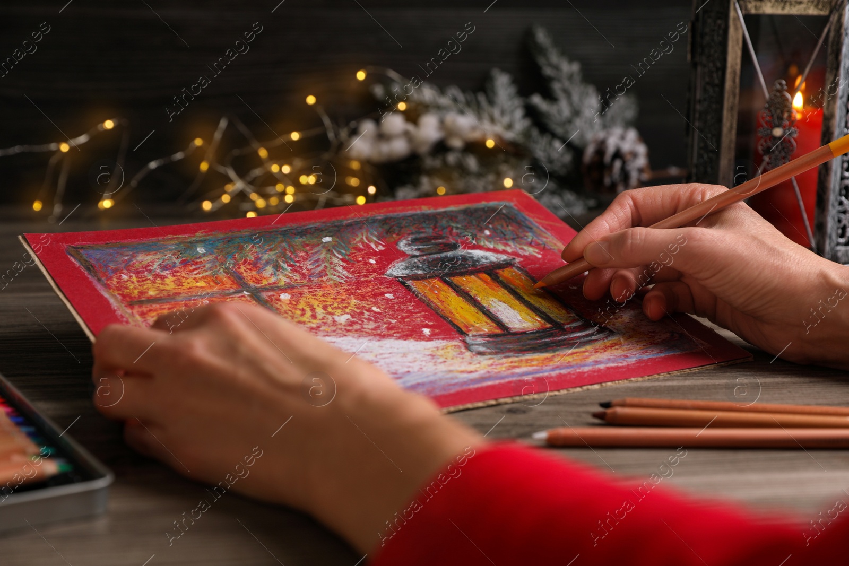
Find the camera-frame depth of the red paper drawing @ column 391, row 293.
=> 0.563 m.
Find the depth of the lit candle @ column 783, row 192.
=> 0.692 m.
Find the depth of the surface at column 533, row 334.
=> 0.545 m.
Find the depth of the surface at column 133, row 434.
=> 0.466 m.
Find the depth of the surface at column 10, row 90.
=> 0.835 m.
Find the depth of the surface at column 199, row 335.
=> 0.470 m.
